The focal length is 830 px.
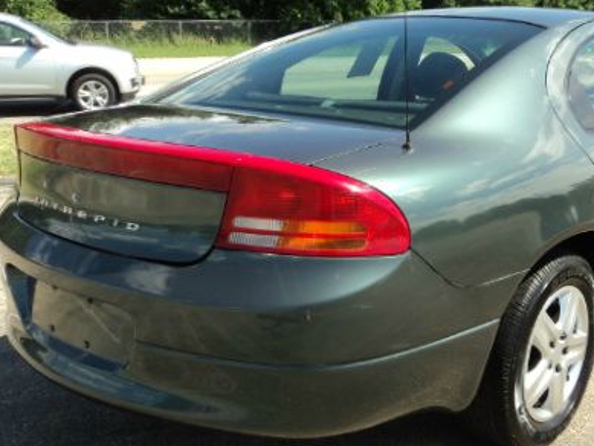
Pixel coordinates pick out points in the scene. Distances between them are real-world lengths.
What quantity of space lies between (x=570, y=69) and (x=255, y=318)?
1.64 m

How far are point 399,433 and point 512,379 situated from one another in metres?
0.58

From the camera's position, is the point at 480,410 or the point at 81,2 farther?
the point at 81,2

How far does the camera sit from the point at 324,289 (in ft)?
7.10

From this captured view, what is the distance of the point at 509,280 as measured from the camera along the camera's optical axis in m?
2.53

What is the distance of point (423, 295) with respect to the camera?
230 cm

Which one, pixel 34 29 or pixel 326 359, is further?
pixel 34 29

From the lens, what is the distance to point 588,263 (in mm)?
2986

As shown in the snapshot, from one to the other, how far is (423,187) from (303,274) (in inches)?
17.6

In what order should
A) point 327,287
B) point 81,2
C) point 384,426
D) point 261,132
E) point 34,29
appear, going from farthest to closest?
point 81,2 > point 34,29 > point 384,426 > point 261,132 > point 327,287

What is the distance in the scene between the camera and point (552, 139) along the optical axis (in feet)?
9.15

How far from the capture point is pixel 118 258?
94.8 inches

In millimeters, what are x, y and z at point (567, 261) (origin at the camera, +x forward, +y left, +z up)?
(2780, -922, -133)

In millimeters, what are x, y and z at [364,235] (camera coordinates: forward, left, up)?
(2209, -179, -35)

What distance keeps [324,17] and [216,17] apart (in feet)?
17.3

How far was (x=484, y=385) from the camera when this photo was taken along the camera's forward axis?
264 cm

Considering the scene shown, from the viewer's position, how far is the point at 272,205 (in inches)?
87.3

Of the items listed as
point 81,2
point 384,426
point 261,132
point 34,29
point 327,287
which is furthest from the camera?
point 81,2

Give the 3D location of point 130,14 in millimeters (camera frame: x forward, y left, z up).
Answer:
(45765, 8910, 11215)

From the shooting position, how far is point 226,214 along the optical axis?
2249 mm

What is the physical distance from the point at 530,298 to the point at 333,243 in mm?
802

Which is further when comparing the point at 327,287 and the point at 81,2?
the point at 81,2

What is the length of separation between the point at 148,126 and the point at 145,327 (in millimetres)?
713
